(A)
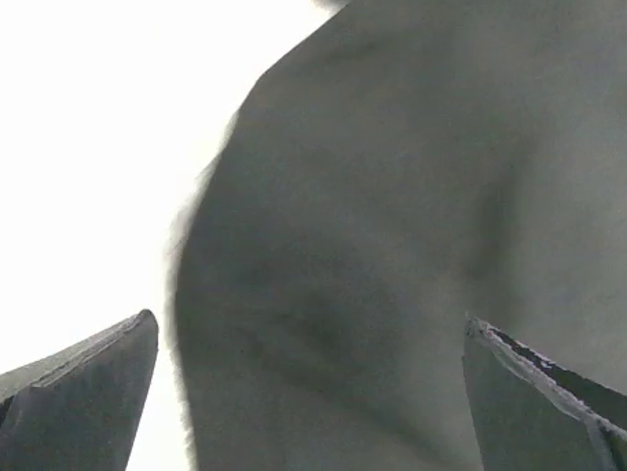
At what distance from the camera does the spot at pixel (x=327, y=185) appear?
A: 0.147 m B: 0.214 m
B
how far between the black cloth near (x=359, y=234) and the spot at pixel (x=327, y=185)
0.024 m
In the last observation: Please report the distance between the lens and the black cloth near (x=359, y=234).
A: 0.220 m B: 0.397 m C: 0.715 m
A
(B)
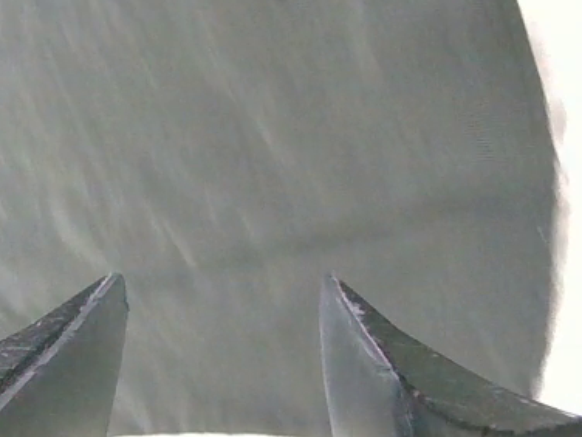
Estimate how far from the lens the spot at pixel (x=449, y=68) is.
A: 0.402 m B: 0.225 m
B
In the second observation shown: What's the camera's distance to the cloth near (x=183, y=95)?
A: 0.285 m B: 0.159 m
A
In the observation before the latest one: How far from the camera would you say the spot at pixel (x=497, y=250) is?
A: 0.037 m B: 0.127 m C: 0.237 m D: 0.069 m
C
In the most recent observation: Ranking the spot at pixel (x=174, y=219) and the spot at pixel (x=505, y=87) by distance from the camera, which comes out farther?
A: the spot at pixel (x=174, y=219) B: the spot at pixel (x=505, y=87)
A
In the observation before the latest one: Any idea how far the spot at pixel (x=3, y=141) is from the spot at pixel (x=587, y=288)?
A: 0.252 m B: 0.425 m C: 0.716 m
A
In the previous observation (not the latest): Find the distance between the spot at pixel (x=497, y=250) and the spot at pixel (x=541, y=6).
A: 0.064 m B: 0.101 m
B
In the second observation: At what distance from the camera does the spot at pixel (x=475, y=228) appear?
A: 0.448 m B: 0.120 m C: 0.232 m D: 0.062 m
C
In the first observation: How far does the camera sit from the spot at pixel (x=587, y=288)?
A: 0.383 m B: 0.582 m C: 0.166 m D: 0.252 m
D
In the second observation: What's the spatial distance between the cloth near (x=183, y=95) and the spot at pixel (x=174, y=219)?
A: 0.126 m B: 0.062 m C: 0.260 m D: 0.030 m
B
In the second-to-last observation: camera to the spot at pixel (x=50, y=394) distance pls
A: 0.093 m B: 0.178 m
A
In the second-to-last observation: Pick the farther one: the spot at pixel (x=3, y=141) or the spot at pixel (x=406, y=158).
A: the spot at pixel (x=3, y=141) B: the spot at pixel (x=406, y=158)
B
